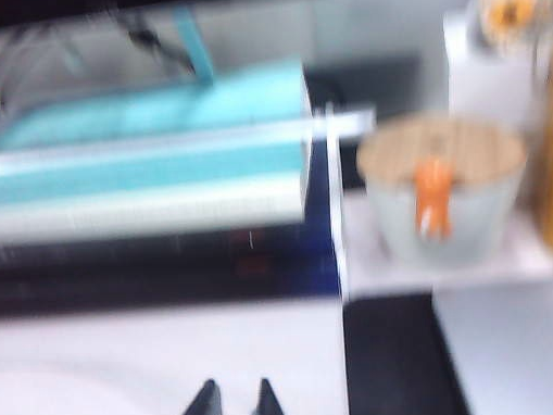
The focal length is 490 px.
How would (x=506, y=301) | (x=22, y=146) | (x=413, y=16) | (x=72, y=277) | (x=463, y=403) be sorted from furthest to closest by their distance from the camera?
(x=413, y=16), (x=22, y=146), (x=72, y=277), (x=506, y=301), (x=463, y=403)

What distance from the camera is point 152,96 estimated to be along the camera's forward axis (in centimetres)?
45.3

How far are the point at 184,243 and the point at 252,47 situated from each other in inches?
10.55

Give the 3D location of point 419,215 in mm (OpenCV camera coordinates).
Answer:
(84, 5, 288)

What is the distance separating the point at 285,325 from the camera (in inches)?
12.51

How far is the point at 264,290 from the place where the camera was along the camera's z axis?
332 millimetres

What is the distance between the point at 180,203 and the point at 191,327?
0.08 meters

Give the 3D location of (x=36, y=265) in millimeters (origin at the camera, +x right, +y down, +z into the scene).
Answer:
(-167, 40, 351)

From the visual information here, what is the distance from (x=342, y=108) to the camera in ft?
1.78

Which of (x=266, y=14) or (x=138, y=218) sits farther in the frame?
(x=266, y=14)

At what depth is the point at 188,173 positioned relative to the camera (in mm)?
342

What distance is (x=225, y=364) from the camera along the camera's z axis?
0.30 m

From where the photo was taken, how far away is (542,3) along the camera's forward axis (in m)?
0.32

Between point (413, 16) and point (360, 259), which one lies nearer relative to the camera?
point (360, 259)

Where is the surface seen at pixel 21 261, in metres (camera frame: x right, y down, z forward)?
(-0.178, 0.037, 0.352)

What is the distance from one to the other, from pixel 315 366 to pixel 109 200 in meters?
0.18

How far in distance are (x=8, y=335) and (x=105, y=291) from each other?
0.248ft

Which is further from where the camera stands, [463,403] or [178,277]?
[178,277]

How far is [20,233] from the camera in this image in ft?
1.19

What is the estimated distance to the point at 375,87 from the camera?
0.53m

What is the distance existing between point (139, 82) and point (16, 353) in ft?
0.89

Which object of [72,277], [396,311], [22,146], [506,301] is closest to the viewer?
[506,301]

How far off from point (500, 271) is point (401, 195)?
92 mm
